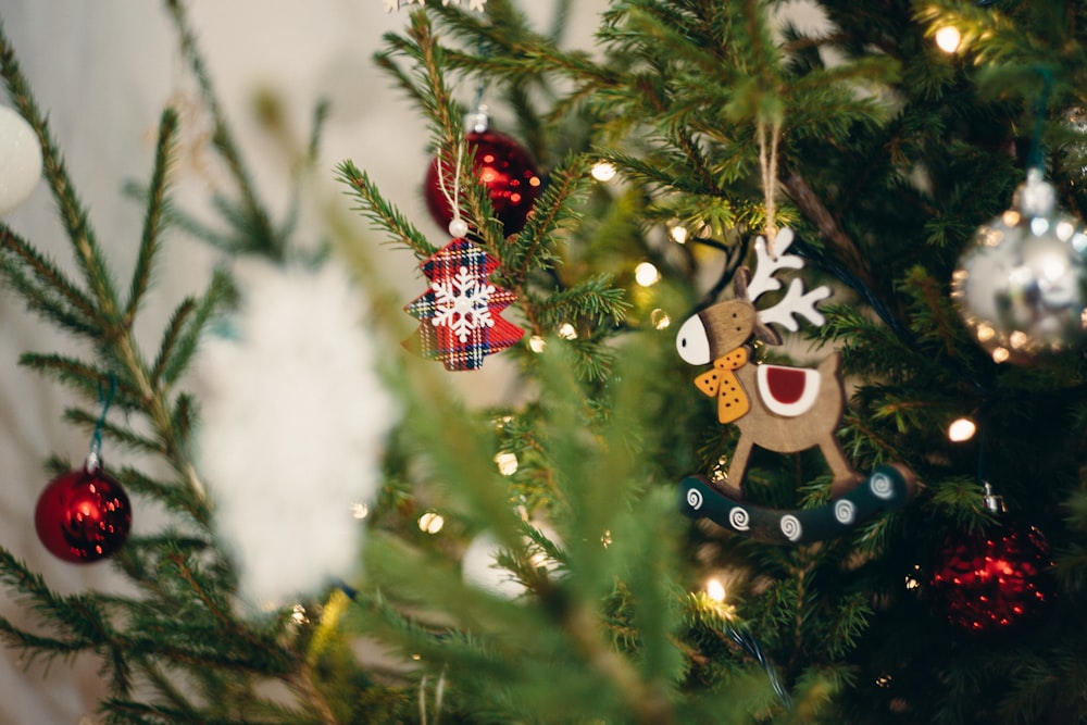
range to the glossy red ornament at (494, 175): 56 centimetres
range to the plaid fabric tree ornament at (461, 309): 52 centimetres
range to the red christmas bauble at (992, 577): 47 centimetres
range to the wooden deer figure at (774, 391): 45 centimetres
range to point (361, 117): 79 centimetres
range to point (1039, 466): 51 centimetres
